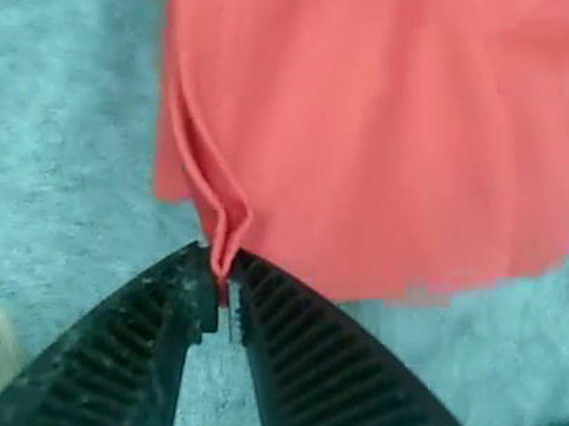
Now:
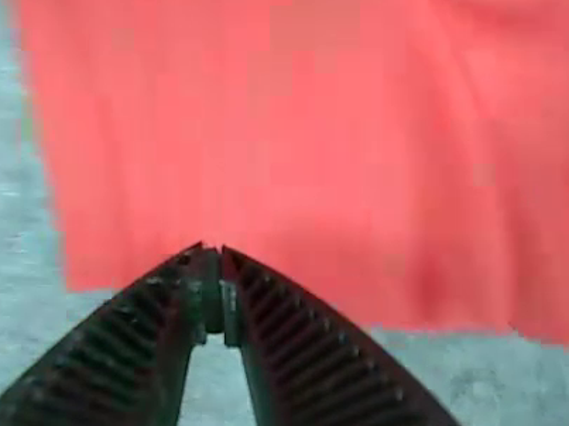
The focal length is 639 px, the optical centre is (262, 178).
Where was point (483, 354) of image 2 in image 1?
[484, 294]
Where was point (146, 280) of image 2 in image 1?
on the gripper
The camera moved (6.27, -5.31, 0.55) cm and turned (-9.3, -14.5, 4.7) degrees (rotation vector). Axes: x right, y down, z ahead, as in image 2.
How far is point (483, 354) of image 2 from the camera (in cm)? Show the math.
Match in image 1: (484, 294)
Lens distortion: small
Corrected for the turn = (484, 294) rotated by (9.3, 14.5, -4.7) degrees = (688, 169)
Shift in x = 688 − 483 = 205 px
Pixels from centre = 688 − 262 = 426 px
Depth = (focal length × move right − pixels from centre × move ahead) / shift = (639 × 6.27 − 426 × 0.55) / 205 = (4006.53 − 234.3) / 205 = 3772.23 / 205 = 18.4 cm
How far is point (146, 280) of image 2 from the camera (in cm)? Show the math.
Match in image 1: it moves with the camera, so can't triangulate
Estimated depth ≈ 11.9 cm
